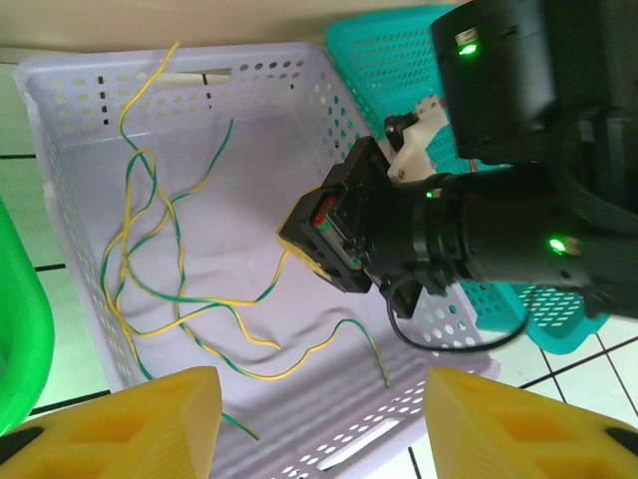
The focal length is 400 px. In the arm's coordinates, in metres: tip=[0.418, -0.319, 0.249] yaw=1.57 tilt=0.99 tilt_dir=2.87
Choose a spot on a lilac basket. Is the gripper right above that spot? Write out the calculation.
Lilac basket: at (258, 75)
Where the gripper would land: (199, 423)
Error right in the image ~ 0.005 m
Error up in the image ~ 0.297 m
Image right, in the arm's axes = (cos(yaw), sin(yaw)) = (cos(1.57), sin(1.57)) = (0.001, 1.000)
Image up, in the arm's axes = (-sin(yaw), cos(yaw)) = (-1.000, 0.001)
Move = error right * image right + error up * image up = 0.005 * (0.001, 1.000) + 0.297 * (-1.000, 0.001) = (-0.297, 0.005) m
New position = tip + move = (0.418, -0.319) + (-0.297, 0.005) = (0.121, -0.314) m
Distance to move = sqrt((-0.297)**2 + 0.005**2) = 0.297 m
Lined up (within 0.02 m)? 0.297 >= 0.02, so no
